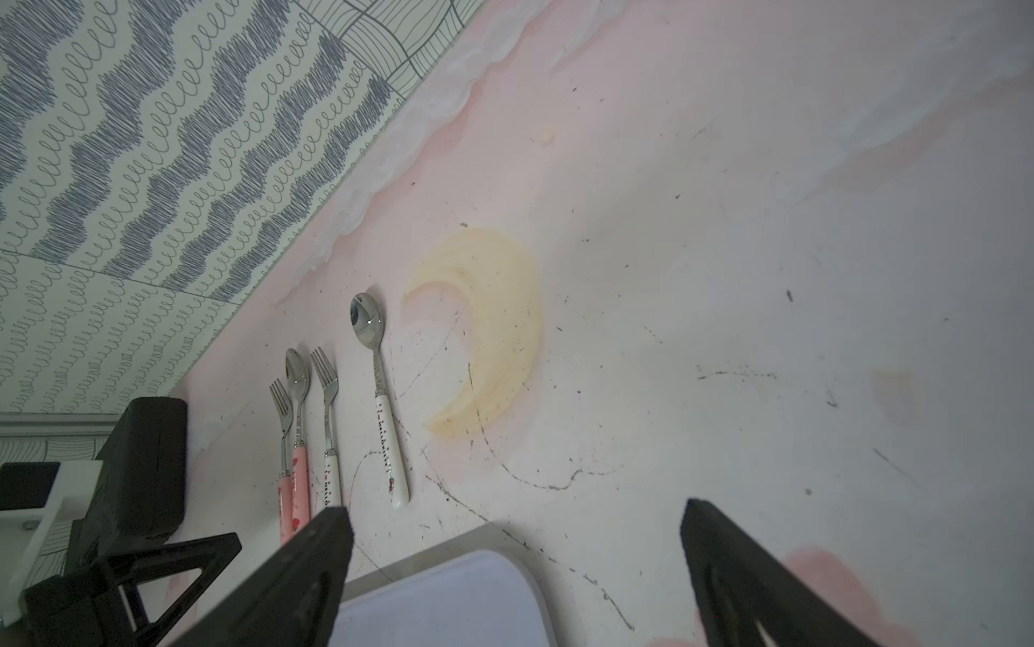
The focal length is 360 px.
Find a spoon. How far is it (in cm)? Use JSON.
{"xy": [368, 322], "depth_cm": 32.5}
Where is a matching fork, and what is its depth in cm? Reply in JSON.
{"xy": [325, 369], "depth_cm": 36.8}
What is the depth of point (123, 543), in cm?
44.3
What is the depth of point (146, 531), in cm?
45.7
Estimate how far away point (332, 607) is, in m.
0.09
